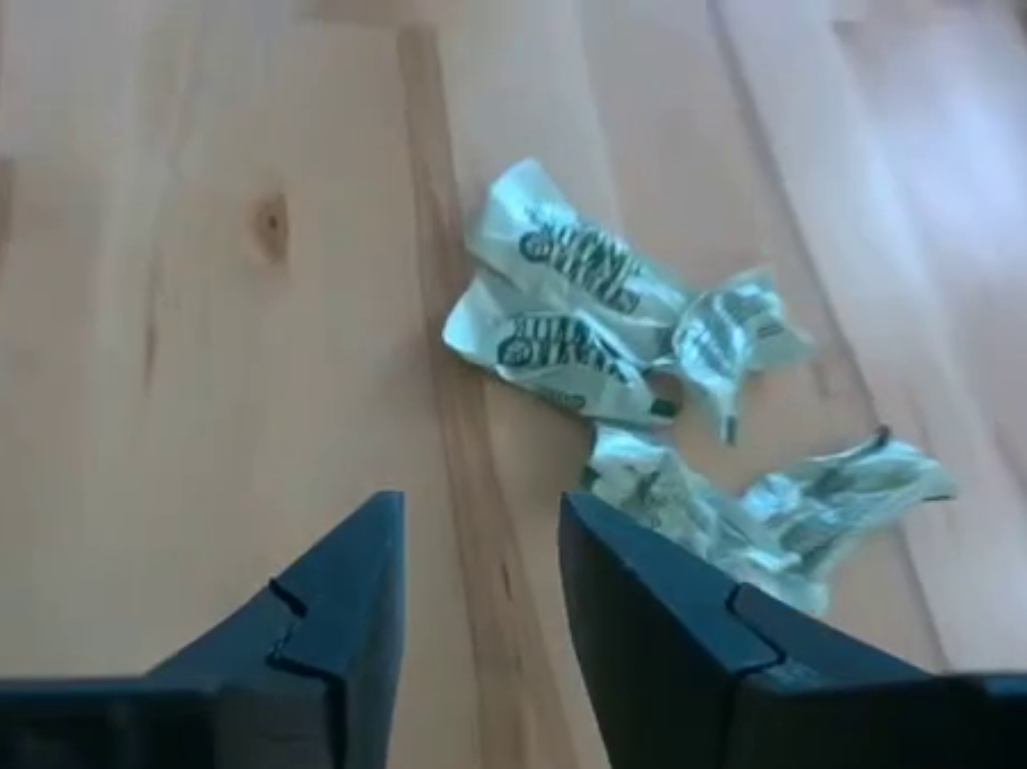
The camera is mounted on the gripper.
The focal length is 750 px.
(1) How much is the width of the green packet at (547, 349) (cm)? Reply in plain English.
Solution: Roughly 2 cm.
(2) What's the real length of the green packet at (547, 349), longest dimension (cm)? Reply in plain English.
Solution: 5 cm.
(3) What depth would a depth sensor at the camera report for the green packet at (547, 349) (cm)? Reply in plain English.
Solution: Maybe 17 cm.
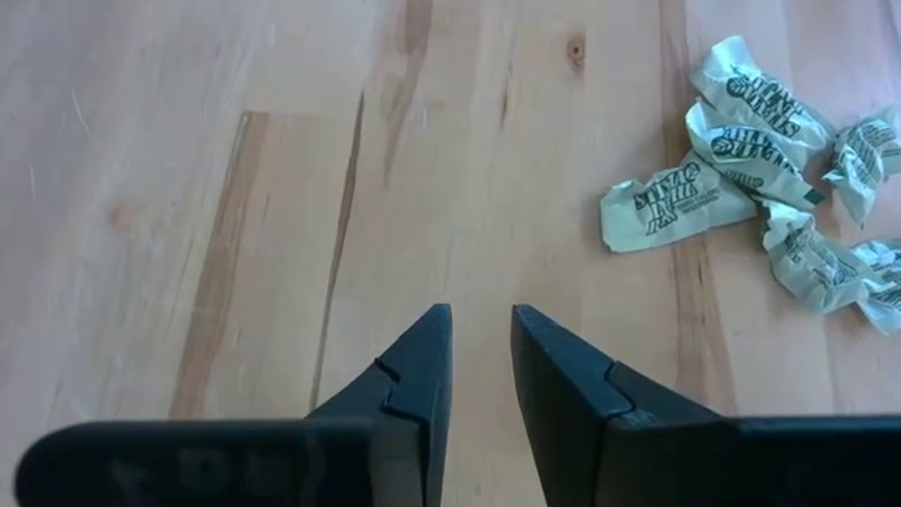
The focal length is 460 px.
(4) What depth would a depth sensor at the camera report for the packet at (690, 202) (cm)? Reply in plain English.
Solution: Maybe 17 cm.
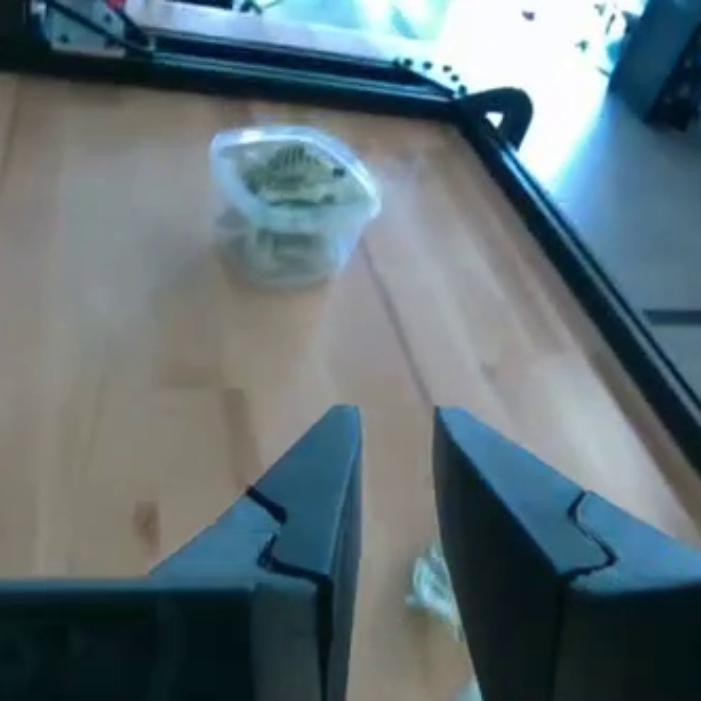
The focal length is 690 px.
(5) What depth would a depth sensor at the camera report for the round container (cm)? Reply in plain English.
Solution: Maybe 37 cm.
